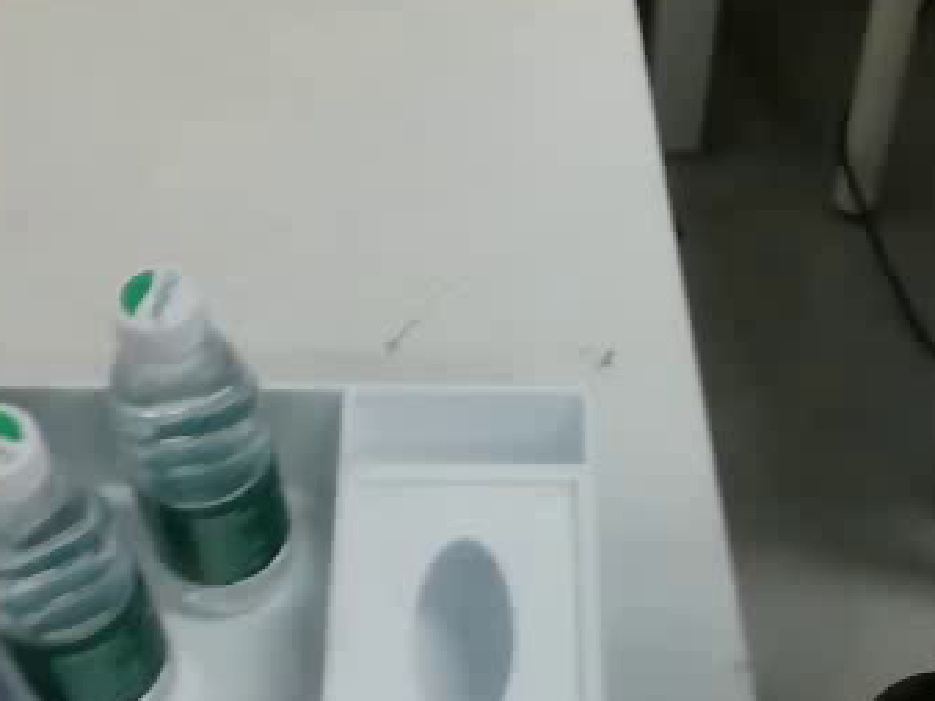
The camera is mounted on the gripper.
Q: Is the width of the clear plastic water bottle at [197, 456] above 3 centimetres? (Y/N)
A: Y.
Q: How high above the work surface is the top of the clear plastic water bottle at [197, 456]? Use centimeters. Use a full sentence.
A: The top of the clear plastic water bottle at [197, 456] is 19.6 centimetres above the work surface.
